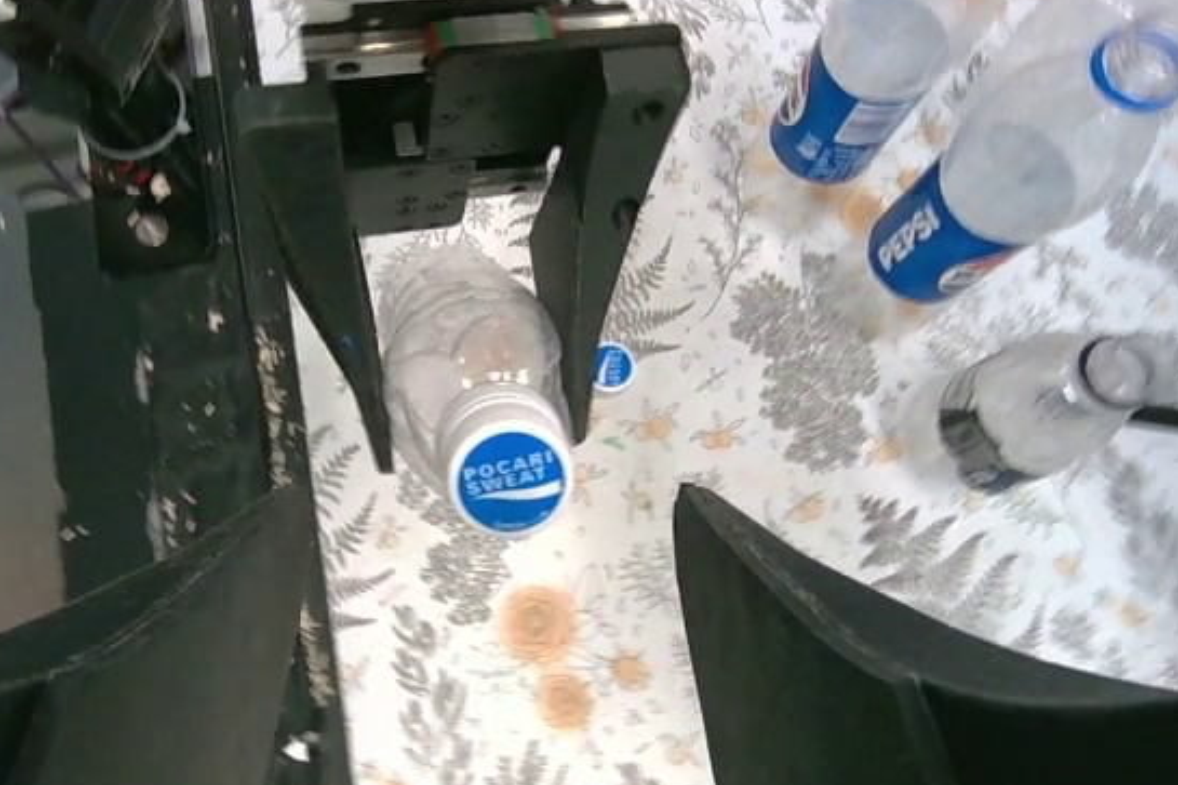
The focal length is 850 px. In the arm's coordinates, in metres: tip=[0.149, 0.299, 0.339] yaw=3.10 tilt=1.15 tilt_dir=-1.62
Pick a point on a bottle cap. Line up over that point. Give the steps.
Bottle cap: at (502, 440)
Where the gripper would land: (494, 533)
Error right in the picture ≈ 0.002 m
Error up in the picture ≈ 0.019 m
Picture right, in the arm's axes = (cos(yaw), sin(yaw)) = (cos(3.10), sin(3.10)) = (-0.999, 0.042)
Picture up, in the arm's axes = (-sin(yaw), cos(yaw)) = (-0.042, -0.999)
Move = error right · picture right + error up · picture up = 0.002 · (-0.999, 0.042) + 0.019 · (-0.042, -0.999) = (-0.003, -0.019) m
Goal = tip + move = (0.149, 0.299) + (-0.003, -0.019) = (0.146, 0.280) m
Distance to move = √((-0.003)² + (-0.019)²) = 0.019 m
Lined up before the move (within 0.02 m)? 0.019 < 0.02, so yes
